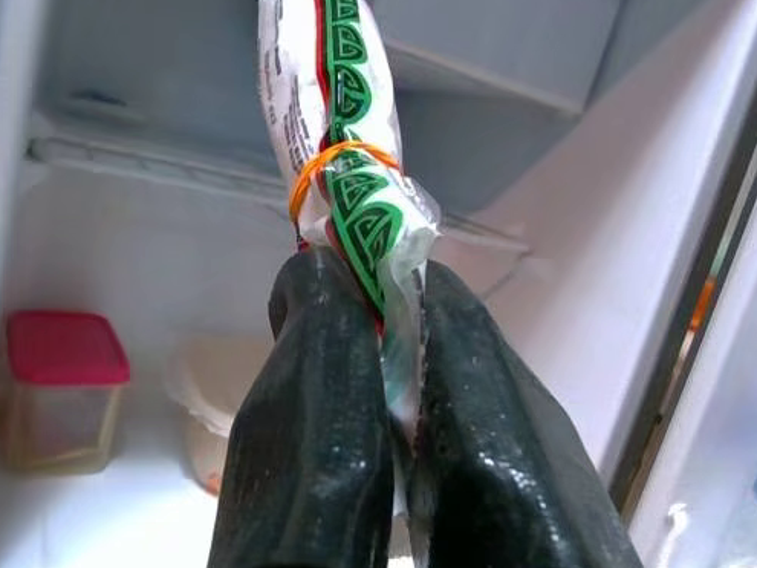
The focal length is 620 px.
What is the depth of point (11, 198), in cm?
22.1
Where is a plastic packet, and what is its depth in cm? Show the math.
Location: (323, 72)
Edges: (291, 211), (403, 174)
Apparent span = √((403 − 291)² + (211 − 174)²) = 118 px
Actual span ≈ 2.0 cm
Depth = focal length × actual span / apparent span = 620 × 2.0 / 118 = 10.5 cm
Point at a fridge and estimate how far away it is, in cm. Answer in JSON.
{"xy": [78, 164], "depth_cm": 31.8}
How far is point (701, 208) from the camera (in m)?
0.342
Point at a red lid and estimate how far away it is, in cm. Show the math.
Location: (55, 348)
Edges: (8, 348), (121, 348)
Apparent span = 121 − 8 = 113 px
Actual span ≈ 6.4 cm
Depth = focal length × actual span / apparent span = 620 × 6.4 / 113 = 35.1 cm
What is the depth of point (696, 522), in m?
0.268
